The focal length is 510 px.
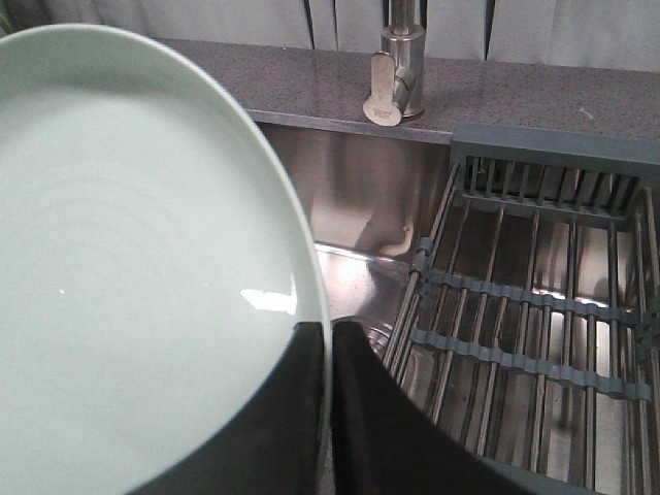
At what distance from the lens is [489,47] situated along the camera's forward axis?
642 mm

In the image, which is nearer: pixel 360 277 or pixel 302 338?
pixel 302 338

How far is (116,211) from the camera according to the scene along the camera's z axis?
0.543ft

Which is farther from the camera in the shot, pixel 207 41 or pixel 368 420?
pixel 207 41

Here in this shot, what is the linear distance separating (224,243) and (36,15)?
95.9 centimetres

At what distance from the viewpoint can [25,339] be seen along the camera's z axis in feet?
0.55

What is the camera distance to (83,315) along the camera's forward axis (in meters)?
0.16

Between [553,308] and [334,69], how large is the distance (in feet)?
1.36

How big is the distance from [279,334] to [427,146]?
445 mm

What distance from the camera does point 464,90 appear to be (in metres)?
0.60

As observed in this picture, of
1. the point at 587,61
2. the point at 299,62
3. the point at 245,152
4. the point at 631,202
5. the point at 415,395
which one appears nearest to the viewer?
the point at 245,152

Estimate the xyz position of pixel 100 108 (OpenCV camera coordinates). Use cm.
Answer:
(-7.5, -4.2, 17.0)

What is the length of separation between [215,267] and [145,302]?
0.082 feet

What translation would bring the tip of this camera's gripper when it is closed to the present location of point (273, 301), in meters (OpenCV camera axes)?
(-0.017, -0.010, 0.032)

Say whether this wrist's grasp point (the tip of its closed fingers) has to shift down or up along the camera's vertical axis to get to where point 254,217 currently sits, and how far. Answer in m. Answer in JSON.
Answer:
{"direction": "up", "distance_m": 0.035}

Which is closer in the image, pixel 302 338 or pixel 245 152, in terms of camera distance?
pixel 302 338

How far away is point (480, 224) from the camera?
22.38 inches

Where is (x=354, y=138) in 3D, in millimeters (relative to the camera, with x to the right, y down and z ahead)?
(28, -111, 589)

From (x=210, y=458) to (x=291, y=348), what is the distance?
0.121 feet

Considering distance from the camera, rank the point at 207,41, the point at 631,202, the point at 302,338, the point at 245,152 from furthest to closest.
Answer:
the point at 207,41 > the point at 631,202 > the point at 245,152 > the point at 302,338

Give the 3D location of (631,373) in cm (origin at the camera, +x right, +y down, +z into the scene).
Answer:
(23.0, 10.6, 39.5)

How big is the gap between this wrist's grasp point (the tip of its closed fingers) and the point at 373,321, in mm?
522

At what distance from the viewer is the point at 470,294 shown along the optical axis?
1.525 ft

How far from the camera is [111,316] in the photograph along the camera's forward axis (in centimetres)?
16.3

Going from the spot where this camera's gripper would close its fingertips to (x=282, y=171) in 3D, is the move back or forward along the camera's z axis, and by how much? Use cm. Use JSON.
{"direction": "forward", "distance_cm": 2.0}

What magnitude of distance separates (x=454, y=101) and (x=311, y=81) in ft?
0.62

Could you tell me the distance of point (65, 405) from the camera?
0.16 metres
